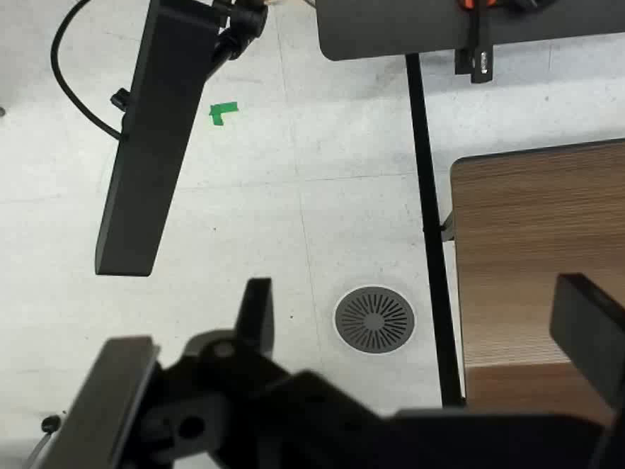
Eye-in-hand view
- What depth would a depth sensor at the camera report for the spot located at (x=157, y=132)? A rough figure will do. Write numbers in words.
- Twenty-nine centimetres.
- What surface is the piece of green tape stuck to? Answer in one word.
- Floor
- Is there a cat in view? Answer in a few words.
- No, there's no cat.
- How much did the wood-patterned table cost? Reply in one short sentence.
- The photo doesn't show what the table cost.
